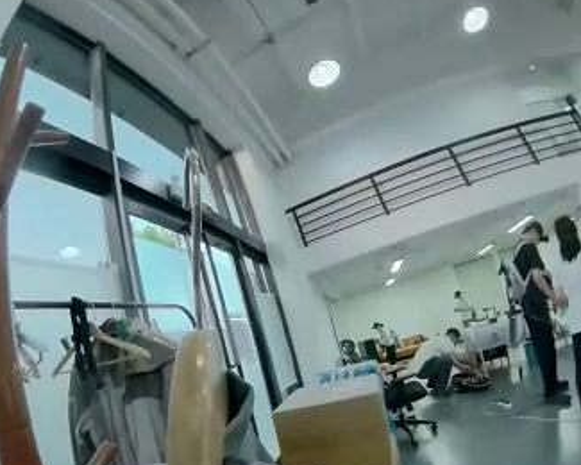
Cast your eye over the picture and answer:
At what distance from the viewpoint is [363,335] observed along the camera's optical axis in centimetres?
505.7

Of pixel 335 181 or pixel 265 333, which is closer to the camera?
pixel 265 333

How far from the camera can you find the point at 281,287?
3.84 metres

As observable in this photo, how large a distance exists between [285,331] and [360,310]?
85.80 inches

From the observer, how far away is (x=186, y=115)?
368.9 cm

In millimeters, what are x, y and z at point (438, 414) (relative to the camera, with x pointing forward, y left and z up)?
(2706, -1904, -1939)

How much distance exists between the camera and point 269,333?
298.8cm

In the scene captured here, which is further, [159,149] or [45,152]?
[159,149]

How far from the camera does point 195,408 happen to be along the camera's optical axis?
0.07 metres

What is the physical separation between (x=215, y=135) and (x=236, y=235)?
6.532 feet

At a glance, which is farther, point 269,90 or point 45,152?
point 269,90

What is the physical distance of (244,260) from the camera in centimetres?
305.7

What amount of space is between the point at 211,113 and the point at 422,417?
4.81m

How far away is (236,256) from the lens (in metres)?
2.98

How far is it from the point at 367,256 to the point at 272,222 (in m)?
1.75

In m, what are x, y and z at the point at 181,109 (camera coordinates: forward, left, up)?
(3.599, 1.372, 1.752)

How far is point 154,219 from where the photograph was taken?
191.9cm

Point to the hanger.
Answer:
(192,433)
